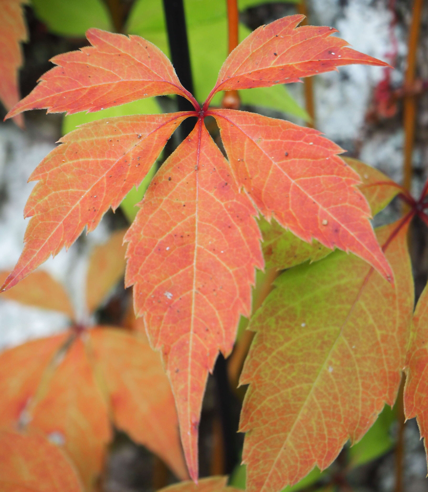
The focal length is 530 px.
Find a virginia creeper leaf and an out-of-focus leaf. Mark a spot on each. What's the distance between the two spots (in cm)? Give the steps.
Virginia creeper leaf: at (191, 270), depth ~ 12.4 cm
Out-of-focus leaf: at (139, 393), depth ~ 19.4 cm
Difference in the image plane ~ 5.3 cm
Depth difference = 19.4 - 12.4 = 7.0 cm
Distance = sqrt(difference in the image plane**2 + depth difference**2) = sqrt(5.3**2 + 7.0**2) = 8.8 cm
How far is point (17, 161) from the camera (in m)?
0.228
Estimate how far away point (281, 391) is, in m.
0.136
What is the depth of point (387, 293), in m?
0.140
